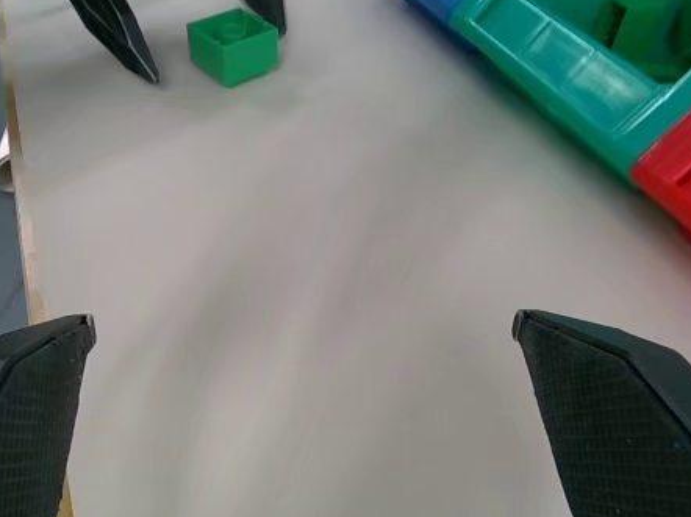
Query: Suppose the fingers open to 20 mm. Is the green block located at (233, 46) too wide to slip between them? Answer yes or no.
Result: yes
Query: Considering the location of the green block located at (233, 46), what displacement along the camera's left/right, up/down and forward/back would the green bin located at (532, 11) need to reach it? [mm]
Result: 122 mm left, 6 mm down, 23 mm forward
